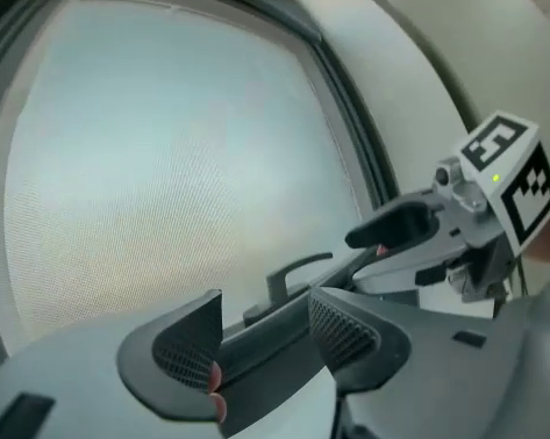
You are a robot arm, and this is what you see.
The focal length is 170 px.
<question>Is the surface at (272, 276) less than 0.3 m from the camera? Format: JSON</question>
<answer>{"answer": true}</answer>
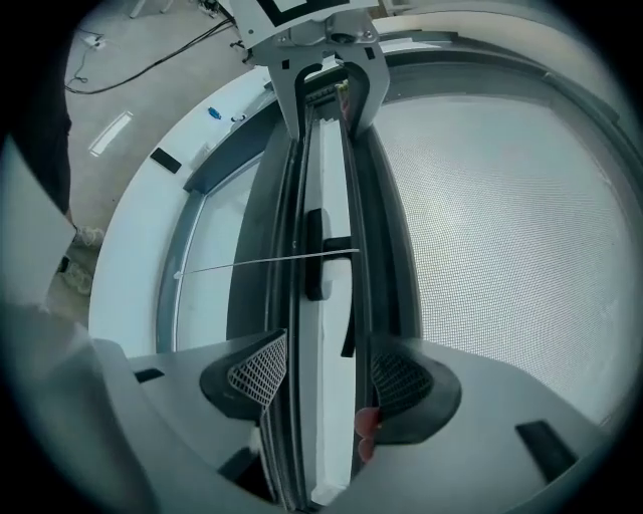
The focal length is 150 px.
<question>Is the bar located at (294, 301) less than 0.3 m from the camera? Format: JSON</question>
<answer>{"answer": true}</answer>
